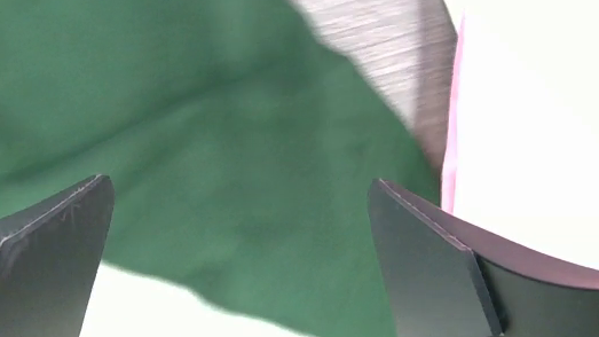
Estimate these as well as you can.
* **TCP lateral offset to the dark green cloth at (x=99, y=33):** left by 7.7 centimetres
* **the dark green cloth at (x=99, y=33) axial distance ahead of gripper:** 11.6 centimetres
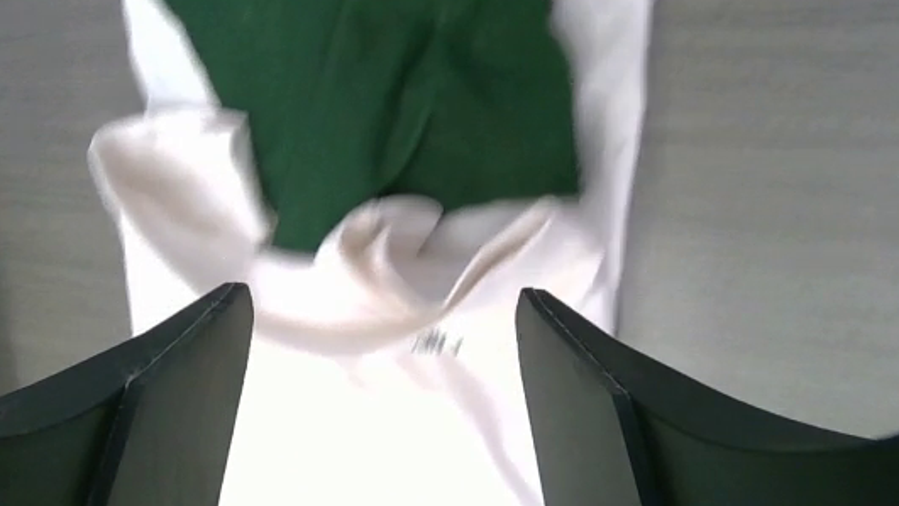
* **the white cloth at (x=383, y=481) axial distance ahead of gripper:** 2.6 centimetres
